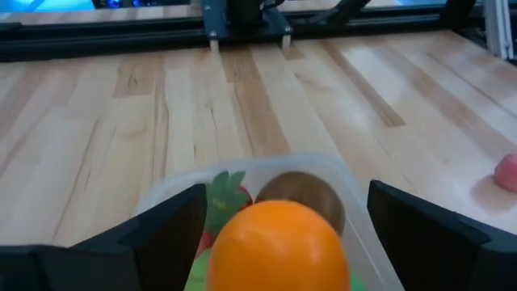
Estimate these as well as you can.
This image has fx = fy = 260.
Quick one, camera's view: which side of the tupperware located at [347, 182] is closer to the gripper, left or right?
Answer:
Left
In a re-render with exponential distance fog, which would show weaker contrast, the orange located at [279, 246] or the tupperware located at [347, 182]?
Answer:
The tupperware
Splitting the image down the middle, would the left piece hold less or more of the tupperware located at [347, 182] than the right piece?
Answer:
Less
